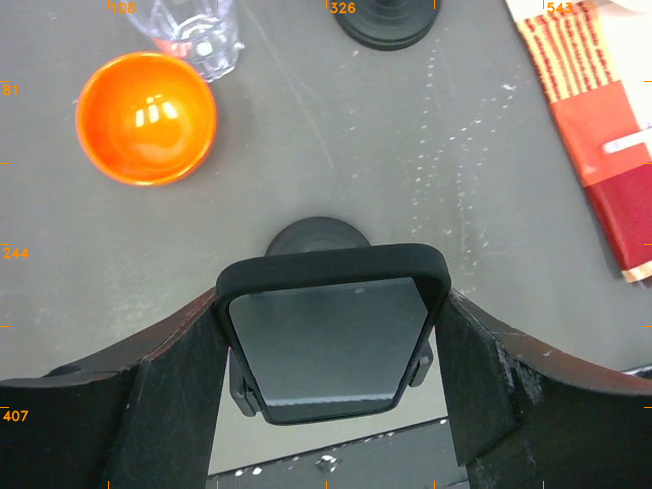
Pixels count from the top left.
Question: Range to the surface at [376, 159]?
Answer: 15.7 inches

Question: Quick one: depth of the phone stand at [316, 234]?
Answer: 15.0 inches

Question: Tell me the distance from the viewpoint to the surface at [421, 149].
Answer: 15.8 inches

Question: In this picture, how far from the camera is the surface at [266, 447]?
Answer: 14.9 inches

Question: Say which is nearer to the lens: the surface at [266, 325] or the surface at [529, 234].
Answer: the surface at [266, 325]

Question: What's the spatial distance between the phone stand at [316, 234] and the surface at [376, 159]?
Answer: 3.9 inches

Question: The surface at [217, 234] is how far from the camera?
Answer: 15.1 inches

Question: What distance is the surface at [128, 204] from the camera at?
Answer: 15.0 inches

